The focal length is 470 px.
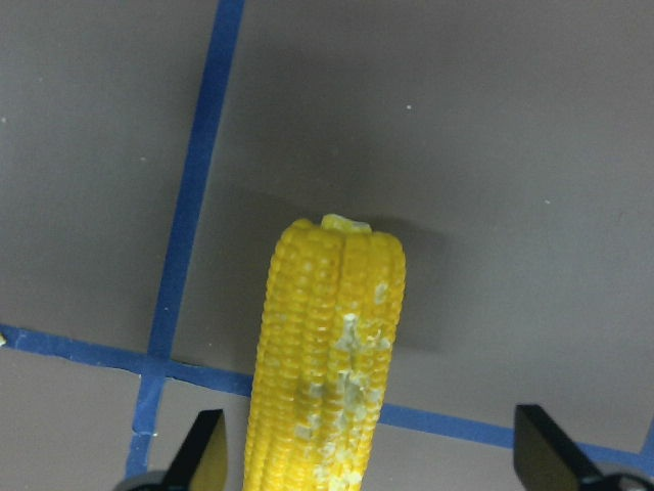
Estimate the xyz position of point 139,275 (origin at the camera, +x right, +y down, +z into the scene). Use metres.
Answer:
(-0.081, 0.012, 0.202)

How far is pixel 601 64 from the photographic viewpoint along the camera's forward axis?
0.652ft

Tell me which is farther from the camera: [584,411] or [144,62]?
[584,411]

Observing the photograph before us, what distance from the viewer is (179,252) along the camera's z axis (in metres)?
0.201

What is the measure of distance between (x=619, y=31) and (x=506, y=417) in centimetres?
17.6

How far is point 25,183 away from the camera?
193mm

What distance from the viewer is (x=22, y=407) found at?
207 mm

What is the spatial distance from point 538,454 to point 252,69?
0.549ft

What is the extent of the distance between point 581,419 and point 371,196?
146 millimetres

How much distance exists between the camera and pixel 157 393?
0.210 metres

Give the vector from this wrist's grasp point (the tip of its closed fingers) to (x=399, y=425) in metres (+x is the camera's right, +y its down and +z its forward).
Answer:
(0.019, 0.024, 0.058)

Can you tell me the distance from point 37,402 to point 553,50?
268mm

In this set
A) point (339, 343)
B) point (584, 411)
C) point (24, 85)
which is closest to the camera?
point (339, 343)

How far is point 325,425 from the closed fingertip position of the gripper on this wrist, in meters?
0.016

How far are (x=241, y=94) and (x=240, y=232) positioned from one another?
0.185ft

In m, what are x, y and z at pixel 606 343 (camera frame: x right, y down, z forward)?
(0.128, 0.044, 0.218)

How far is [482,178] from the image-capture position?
203mm

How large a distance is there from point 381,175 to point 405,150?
14 mm

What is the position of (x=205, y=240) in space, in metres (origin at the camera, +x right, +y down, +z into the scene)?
(-0.053, -0.003, 0.201)

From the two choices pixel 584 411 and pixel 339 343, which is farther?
pixel 584 411

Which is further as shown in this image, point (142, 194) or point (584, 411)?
point (584, 411)

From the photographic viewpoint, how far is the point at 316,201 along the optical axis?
201 mm

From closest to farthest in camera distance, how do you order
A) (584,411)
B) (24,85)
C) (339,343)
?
(339,343) < (24,85) < (584,411)

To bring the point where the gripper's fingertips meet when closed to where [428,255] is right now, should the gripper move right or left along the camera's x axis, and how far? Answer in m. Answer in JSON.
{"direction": "right", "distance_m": 0.031}

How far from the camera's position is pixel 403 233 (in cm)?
20.5

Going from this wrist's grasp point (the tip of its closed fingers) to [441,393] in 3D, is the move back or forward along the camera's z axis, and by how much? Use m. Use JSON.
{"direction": "forward", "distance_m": 0.058}

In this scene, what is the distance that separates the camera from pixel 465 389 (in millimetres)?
218
